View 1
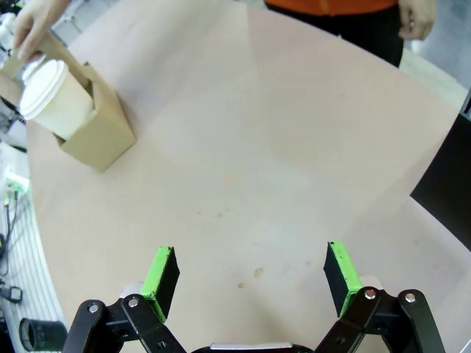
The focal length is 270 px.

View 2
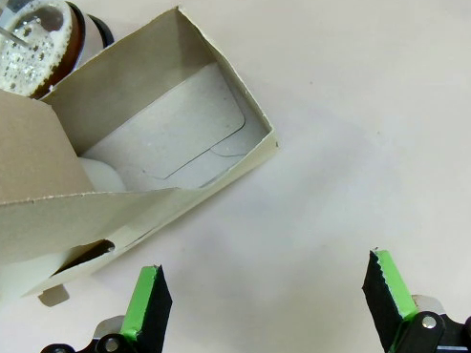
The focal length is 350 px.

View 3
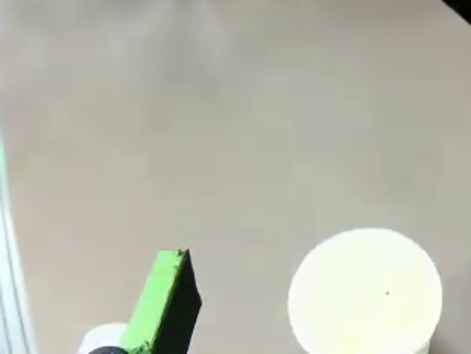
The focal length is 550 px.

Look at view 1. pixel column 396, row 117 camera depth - 27.8 centimeters
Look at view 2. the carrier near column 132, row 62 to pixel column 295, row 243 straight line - 16.0 centimeters
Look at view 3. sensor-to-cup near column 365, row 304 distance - 33.9 centimeters
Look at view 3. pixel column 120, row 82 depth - 73.4 centimeters
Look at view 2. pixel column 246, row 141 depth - 24.5 centimeters
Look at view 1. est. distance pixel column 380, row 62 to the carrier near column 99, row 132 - 41.4 centimeters
